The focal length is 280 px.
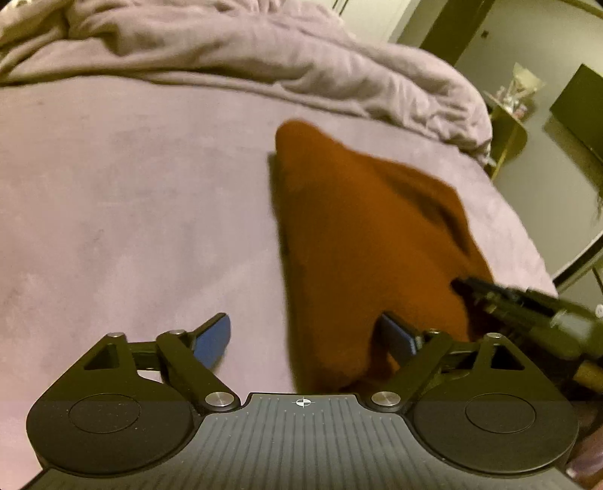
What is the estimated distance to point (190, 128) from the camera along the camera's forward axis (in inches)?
11.26

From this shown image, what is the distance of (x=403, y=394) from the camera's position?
0.204 ft

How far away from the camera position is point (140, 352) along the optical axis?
0.269ft

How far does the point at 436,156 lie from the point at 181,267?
505 millimetres

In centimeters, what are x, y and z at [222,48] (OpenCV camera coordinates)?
(-12.9, -32.2, 35.4)

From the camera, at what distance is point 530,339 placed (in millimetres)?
139

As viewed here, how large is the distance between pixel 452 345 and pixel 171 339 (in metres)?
0.100

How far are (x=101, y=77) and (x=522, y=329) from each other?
60.4cm

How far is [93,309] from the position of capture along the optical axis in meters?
0.137

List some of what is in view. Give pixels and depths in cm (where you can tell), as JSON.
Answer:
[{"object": "folded rust-brown knitted garment", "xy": [361, 242]}, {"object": "mauve bedspread", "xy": [132, 210], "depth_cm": 19.5}]

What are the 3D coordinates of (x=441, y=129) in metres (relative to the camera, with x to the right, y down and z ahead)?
(0.328, -0.283, 0.566)

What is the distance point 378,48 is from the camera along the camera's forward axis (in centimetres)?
51.7

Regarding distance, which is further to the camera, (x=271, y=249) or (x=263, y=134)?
(x=263, y=134)

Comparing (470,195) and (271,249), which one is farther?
(470,195)

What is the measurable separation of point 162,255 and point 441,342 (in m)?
0.177

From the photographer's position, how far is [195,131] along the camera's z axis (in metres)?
0.285

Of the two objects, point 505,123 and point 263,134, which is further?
point 505,123

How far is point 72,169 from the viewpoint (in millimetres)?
194
